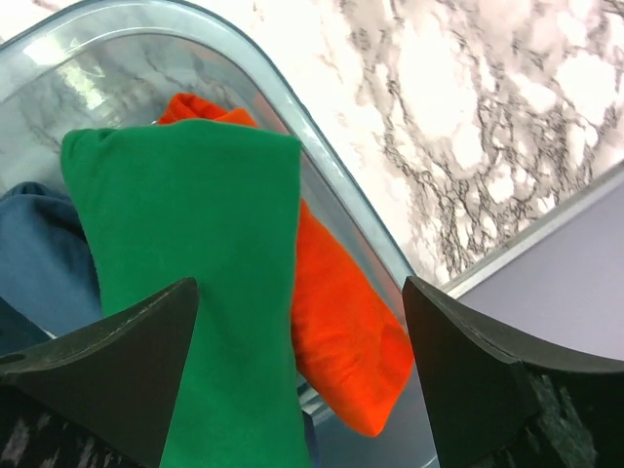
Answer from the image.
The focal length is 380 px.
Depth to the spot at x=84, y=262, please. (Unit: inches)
8.4 inches
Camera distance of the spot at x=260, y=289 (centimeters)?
18.1 centimeters
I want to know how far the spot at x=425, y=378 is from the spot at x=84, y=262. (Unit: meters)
0.192 meters
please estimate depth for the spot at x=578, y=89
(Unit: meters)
0.288 meters
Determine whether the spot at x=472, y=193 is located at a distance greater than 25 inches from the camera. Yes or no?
no
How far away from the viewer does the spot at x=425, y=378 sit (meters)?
0.124 meters
